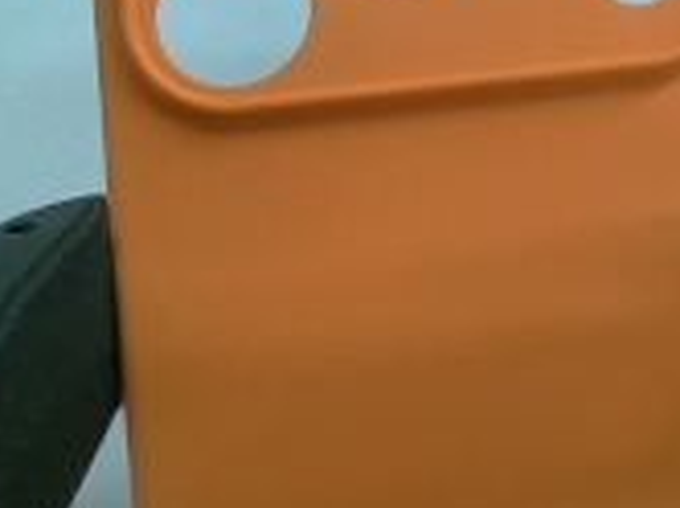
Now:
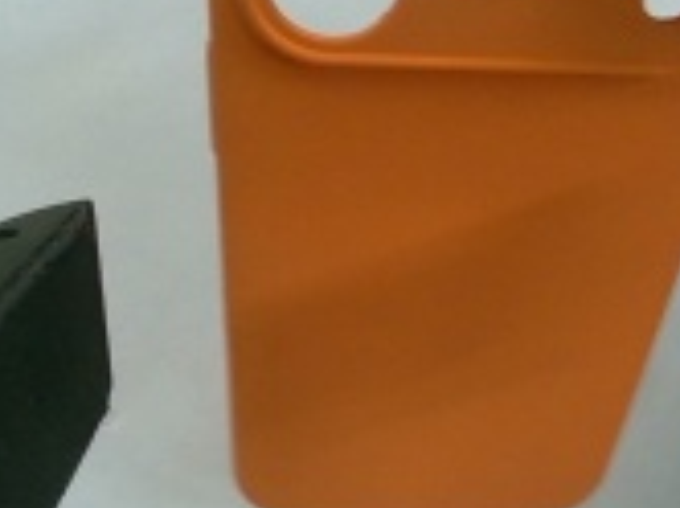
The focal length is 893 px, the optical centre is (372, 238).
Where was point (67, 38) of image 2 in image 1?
out of view
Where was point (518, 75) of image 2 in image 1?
moved
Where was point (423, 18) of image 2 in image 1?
moved
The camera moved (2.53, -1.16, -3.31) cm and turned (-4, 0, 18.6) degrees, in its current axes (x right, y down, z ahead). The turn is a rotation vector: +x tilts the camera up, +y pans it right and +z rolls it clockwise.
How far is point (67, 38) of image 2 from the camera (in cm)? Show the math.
In image 1: out of view, so can't triangulate
Estimated depth ≈ 27.0 cm
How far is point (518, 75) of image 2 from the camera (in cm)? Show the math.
In image 1: it moved, so can't triangulate
Estimated depth ≈ 12.1 cm
